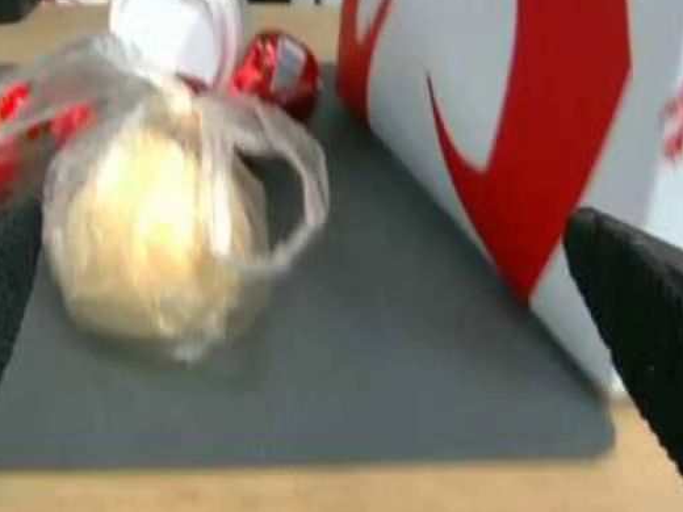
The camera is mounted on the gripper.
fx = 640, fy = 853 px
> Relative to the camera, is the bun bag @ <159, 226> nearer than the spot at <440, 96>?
yes
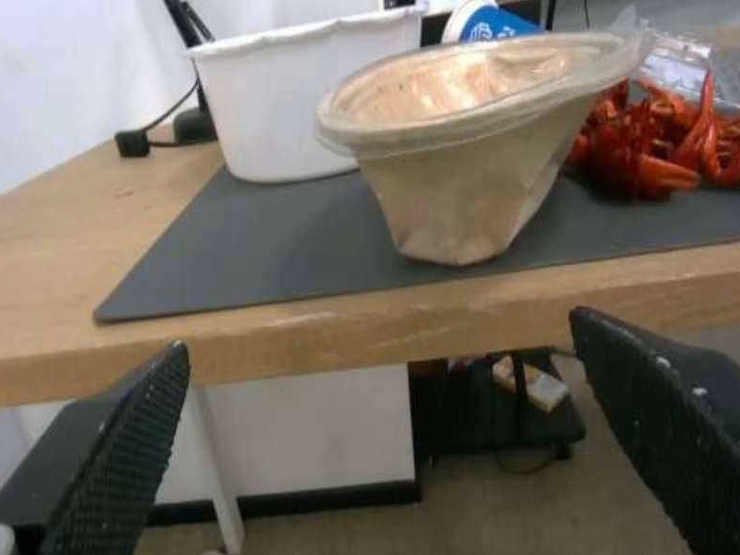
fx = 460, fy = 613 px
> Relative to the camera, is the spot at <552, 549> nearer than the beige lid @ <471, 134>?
no
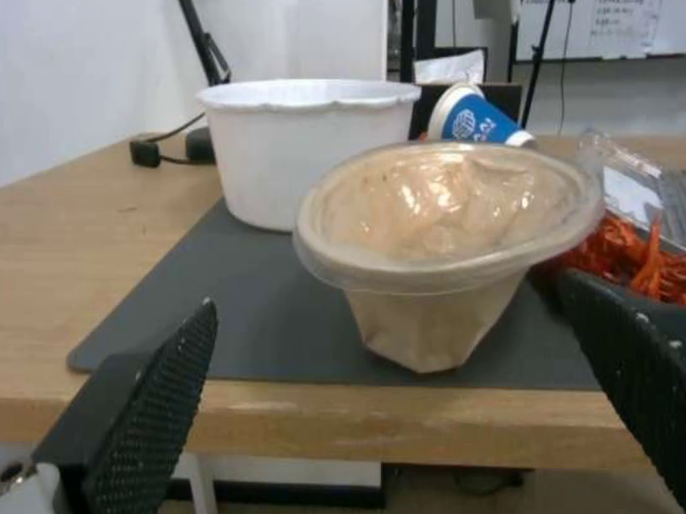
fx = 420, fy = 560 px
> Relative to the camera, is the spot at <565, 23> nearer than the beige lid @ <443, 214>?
no
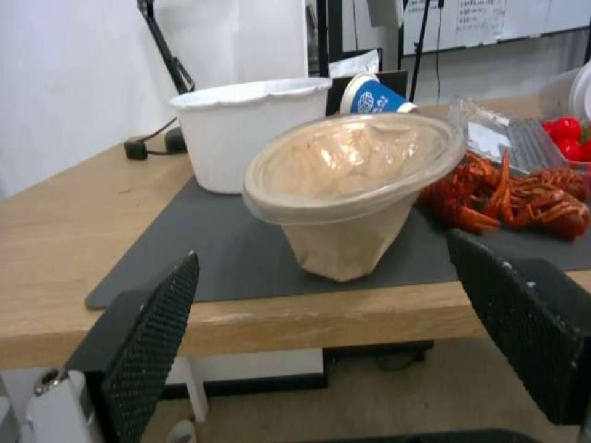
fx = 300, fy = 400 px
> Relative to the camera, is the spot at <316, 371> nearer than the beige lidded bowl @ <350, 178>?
no
